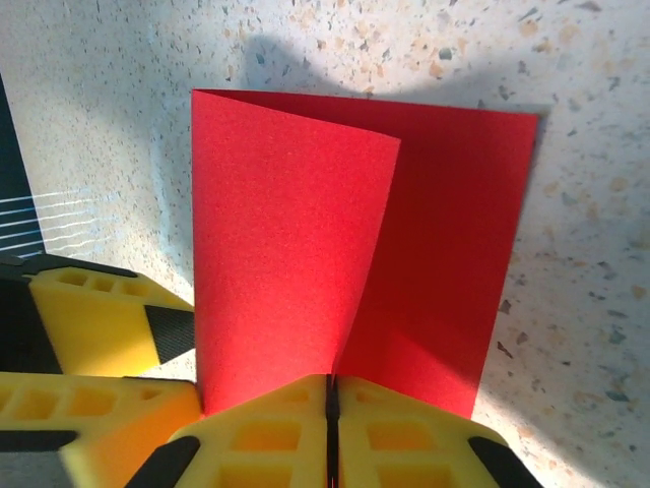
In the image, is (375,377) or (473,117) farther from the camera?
(375,377)

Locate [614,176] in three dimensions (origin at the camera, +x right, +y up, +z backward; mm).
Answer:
(47, 12, -64)

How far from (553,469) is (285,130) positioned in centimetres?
10.0

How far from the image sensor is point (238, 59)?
0.425 ft

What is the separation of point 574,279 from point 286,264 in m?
0.068

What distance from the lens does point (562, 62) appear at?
6.6cm

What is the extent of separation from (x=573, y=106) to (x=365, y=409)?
0.063 metres

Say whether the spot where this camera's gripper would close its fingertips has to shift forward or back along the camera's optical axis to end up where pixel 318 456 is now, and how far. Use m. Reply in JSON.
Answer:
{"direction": "back", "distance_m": 0.036}

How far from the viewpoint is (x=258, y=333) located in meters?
0.124

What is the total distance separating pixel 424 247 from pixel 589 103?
4.0 cm

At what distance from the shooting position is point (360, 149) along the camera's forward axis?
0.299ft

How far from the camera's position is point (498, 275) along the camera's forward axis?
0.269 ft

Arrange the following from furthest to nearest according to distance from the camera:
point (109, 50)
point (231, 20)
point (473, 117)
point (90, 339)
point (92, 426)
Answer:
point (109, 50) > point (90, 339) > point (231, 20) > point (92, 426) > point (473, 117)

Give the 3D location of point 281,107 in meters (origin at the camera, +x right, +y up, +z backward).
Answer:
(-0.012, 0.038, -0.108)

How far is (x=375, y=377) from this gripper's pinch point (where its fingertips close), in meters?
0.016

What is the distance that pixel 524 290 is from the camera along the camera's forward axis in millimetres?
80

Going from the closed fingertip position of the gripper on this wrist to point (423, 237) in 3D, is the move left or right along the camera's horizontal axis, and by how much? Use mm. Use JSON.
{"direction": "right", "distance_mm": 20}

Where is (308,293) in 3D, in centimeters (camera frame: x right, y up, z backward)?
(-0.5, -1.2, -10.8)

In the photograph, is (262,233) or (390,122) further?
(262,233)

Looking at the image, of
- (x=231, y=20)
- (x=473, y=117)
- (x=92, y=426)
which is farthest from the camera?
(x=231, y=20)

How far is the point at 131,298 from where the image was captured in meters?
0.155

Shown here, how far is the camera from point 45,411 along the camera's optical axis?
10.2 cm

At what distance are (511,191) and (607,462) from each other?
0.183 ft

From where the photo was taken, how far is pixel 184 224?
0.192 meters

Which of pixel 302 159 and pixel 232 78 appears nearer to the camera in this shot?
pixel 302 159

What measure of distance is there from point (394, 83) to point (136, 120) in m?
0.164

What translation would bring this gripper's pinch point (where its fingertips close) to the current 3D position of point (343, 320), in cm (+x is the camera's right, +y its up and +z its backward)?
(0.3, 1.6, -1.0)
